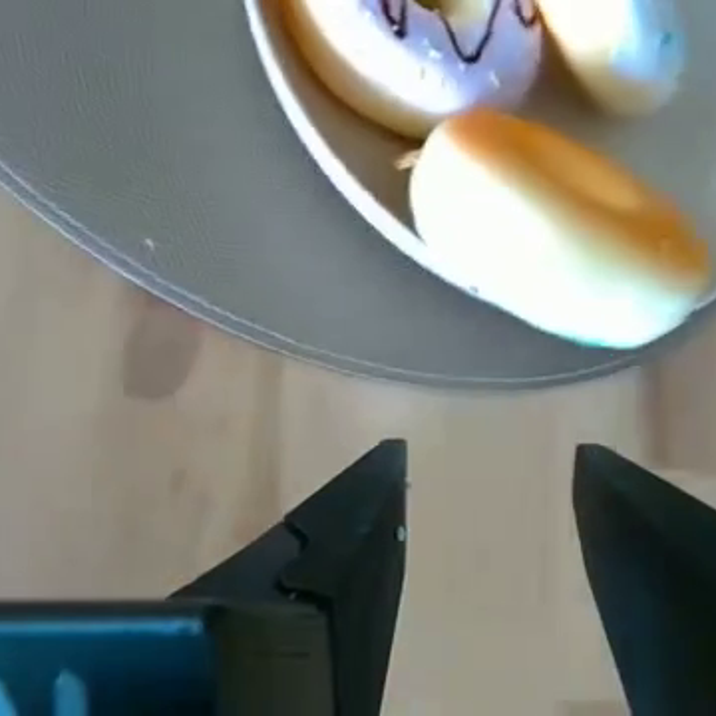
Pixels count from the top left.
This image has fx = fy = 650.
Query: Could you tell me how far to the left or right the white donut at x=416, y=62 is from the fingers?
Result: left 1.9 centimetres
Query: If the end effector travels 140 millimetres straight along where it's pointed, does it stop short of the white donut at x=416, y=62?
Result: nope
